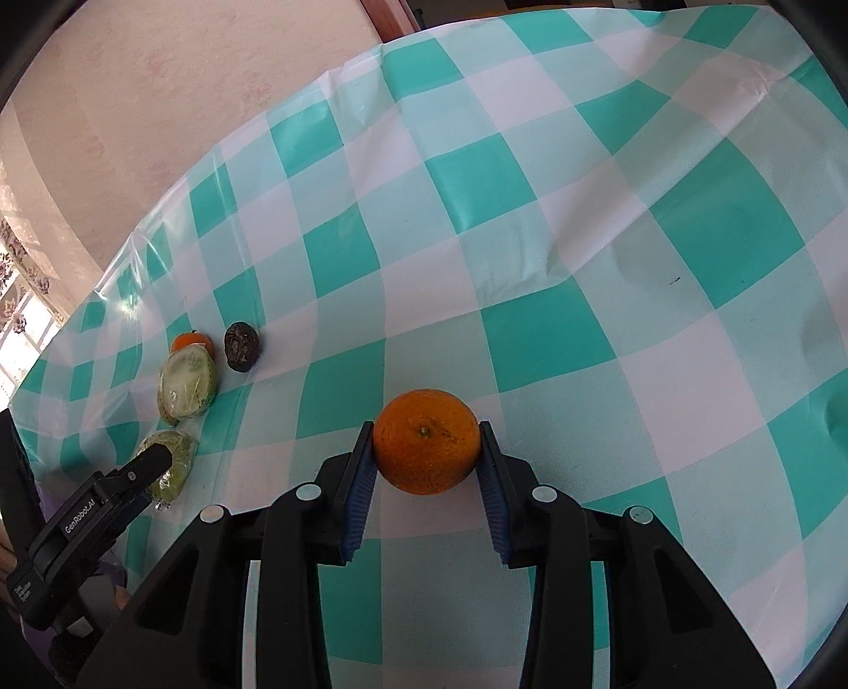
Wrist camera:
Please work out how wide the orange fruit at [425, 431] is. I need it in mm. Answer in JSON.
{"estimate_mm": 34}
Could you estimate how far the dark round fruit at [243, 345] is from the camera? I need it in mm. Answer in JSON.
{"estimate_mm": 223}
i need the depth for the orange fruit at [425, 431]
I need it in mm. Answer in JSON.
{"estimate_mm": 96}
